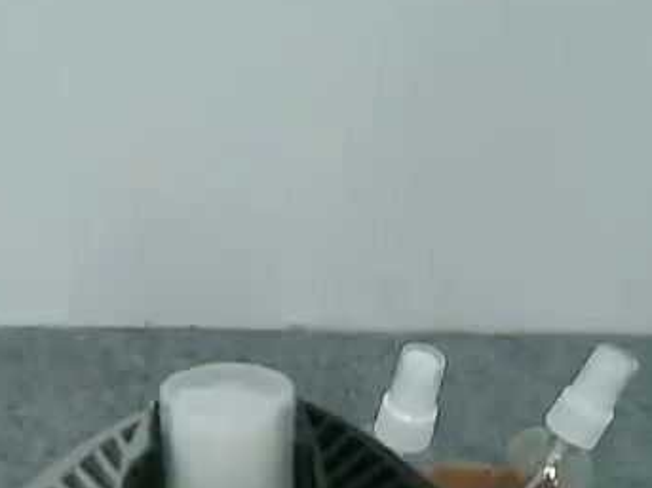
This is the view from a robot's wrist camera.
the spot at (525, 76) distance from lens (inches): 21.1
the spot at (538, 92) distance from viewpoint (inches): 21.5
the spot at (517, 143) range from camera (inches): 22.2
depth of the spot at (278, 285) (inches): 22.6
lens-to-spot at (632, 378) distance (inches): 25.2
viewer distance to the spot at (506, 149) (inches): 22.2
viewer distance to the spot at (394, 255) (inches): 23.2
